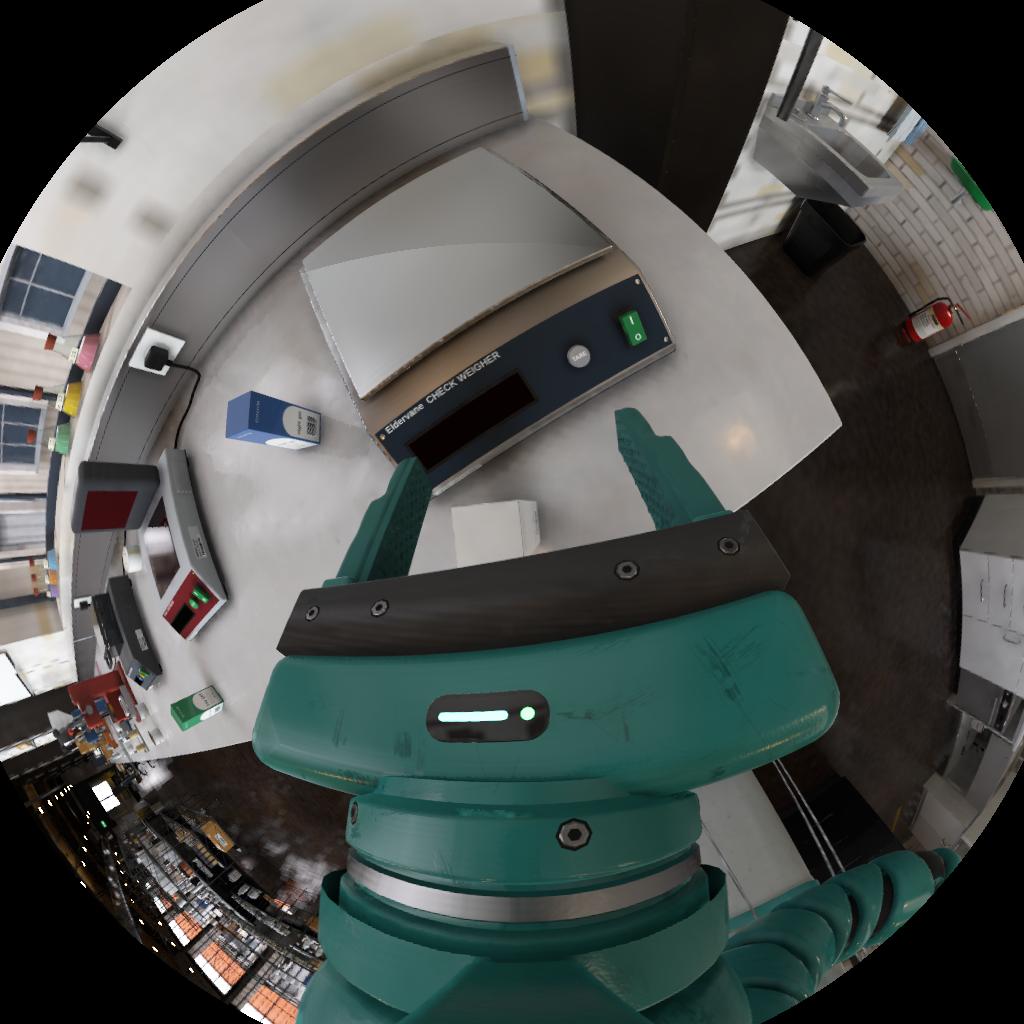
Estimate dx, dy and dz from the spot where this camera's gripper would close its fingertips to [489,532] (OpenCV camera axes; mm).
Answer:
(-16, 39, 54)

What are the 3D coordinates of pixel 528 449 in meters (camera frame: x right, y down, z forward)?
(0.015, -0.057, 0.309)

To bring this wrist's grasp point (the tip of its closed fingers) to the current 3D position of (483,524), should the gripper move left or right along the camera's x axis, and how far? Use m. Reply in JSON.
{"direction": "left", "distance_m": 0.020}

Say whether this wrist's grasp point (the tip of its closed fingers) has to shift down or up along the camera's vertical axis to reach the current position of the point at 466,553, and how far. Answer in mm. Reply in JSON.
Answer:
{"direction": "down", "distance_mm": 52}

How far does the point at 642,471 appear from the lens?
112mm

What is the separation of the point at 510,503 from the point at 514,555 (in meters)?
0.031

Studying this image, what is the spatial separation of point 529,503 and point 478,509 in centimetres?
6.0

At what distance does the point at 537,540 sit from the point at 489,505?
0.305ft

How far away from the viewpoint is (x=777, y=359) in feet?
0.857

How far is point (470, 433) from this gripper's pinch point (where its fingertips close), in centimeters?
14.1

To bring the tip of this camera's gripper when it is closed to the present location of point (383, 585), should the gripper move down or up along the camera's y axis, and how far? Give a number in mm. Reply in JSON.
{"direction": "down", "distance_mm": 44}

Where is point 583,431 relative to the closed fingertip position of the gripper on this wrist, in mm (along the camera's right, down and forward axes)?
(62, -46, 150)

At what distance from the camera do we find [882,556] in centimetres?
95.0

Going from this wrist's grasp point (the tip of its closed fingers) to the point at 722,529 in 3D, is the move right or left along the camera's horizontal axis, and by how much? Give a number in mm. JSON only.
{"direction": "right", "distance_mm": 39}

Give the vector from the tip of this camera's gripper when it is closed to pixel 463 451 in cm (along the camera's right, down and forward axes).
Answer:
(-4.4, -2.5, 13.9)

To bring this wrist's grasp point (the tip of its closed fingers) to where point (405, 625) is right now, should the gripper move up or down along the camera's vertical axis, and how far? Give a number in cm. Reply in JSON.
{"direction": "down", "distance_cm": 4.9}

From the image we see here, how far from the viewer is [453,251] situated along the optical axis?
238 mm

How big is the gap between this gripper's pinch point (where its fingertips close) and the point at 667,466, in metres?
0.071

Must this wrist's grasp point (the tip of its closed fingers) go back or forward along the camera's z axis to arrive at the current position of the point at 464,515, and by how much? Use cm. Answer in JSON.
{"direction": "forward", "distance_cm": 5.6}

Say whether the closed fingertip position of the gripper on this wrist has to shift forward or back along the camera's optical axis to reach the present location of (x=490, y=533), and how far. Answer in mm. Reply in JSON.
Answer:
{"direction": "forward", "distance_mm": 54}
